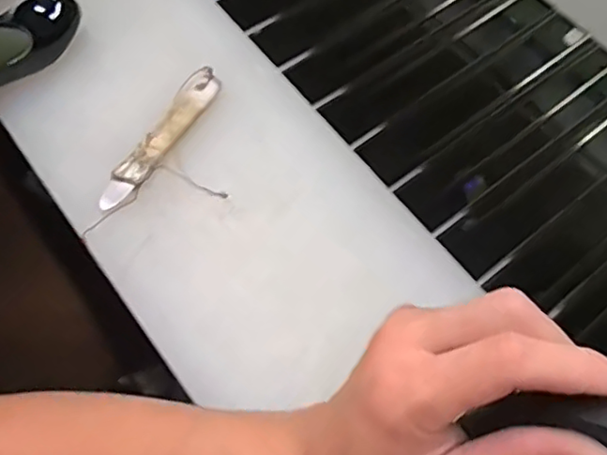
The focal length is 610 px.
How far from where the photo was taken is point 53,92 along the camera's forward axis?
1.891ft

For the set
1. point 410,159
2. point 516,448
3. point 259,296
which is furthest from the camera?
point 410,159

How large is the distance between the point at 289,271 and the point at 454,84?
31.5cm

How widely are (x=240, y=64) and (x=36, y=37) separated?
0.193 meters

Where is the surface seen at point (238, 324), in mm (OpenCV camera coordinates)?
(-53, 79, 505)

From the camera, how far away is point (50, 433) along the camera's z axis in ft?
1.172

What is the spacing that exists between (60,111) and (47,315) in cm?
19.8

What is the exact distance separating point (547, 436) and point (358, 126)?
1.523ft

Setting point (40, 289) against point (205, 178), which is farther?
point (40, 289)

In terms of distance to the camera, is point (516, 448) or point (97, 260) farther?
point (97, 260)

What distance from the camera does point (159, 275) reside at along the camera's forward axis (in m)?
0.514

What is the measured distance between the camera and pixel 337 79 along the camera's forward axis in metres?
0.684

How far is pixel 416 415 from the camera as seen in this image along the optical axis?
0.232 m

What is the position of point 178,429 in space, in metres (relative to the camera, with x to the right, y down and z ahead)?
(-0.069, 0.112, 0.342)

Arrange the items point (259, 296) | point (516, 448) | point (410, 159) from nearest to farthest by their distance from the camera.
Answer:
point (516, 448) < point (259, 296) < point (410, 159)

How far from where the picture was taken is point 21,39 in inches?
21.80

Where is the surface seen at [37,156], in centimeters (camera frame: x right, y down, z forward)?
(-23.2, -6.3, 54.0)

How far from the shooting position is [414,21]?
750 millimetres

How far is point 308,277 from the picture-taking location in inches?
20.46

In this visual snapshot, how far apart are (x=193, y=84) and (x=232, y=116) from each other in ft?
0.155

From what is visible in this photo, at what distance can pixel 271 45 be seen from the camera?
685mm

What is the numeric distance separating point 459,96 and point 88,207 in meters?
0.412
